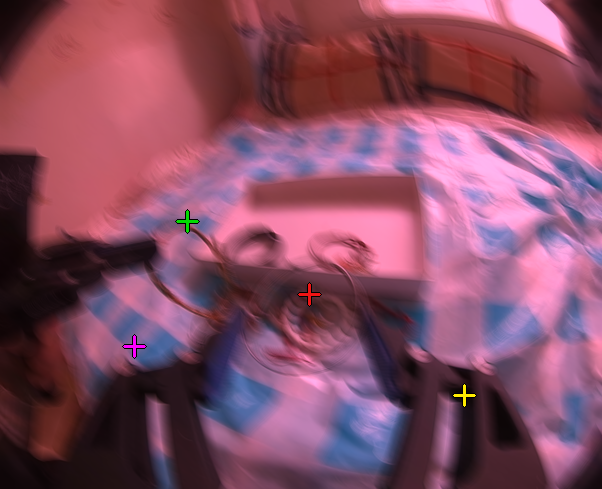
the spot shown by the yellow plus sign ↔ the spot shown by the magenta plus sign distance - 303 millimetres.
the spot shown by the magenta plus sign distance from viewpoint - 204 millimetres.
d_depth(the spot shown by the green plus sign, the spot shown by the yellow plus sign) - 360 millimetres.
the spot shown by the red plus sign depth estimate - 237 millimetres.
